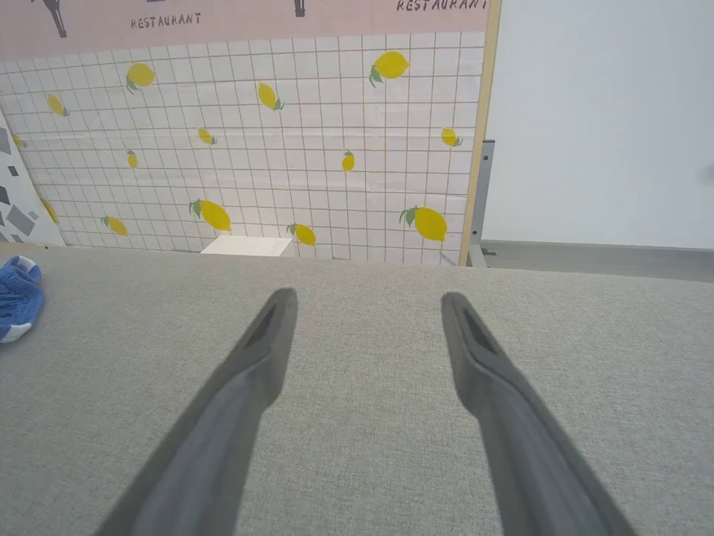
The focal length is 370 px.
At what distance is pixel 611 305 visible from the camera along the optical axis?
35.2 cm

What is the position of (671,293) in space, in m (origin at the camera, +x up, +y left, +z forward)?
(-0.027, -0.327, 0.376)

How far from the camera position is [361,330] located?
1.063 ft

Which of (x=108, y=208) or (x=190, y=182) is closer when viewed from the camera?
(x=190, y=182)

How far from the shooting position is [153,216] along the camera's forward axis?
1.059m

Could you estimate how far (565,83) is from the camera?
856 millimetres

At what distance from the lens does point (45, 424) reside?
250 millimetres

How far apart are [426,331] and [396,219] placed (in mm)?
628

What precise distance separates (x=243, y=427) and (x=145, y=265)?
464 mm

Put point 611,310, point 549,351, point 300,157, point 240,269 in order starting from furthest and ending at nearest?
point 300,157, point 240,269, point 611,310, point 549,351

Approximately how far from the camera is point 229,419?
0.220 feet

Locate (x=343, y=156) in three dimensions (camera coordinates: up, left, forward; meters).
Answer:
(0.263, 0.032, 0.870)

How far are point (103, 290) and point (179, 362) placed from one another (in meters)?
0.183

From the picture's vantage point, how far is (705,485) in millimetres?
200

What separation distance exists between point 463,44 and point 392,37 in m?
0.142

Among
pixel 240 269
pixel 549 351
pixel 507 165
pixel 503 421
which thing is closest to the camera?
pixel 503 421

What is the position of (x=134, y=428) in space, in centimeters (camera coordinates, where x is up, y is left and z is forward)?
(-10.9, 15.1, 24.7)

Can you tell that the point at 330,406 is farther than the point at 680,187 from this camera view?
No

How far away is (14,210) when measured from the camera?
114.1cm

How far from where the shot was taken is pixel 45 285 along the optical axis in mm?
425

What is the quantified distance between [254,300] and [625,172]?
1006 mm

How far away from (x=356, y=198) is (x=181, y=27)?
0.537m

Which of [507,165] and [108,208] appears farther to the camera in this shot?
[108,208]
